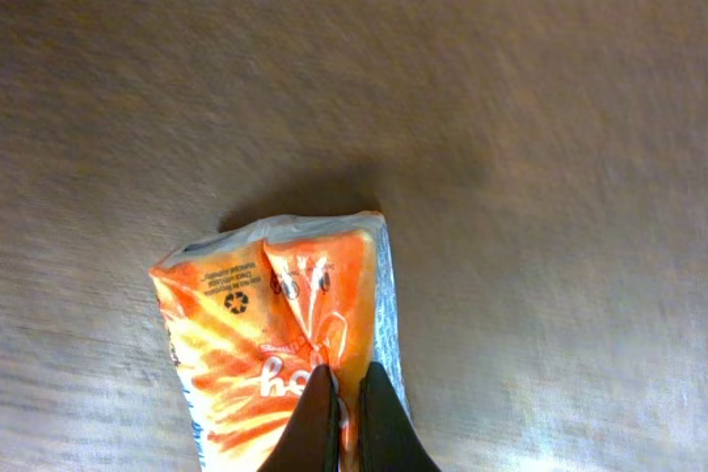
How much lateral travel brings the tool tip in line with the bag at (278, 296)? 15 mm left
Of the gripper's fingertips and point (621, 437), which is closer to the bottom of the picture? point (621, 437)
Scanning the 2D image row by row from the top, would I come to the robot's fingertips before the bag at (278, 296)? no
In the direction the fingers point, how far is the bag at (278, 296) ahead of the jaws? 6 mm
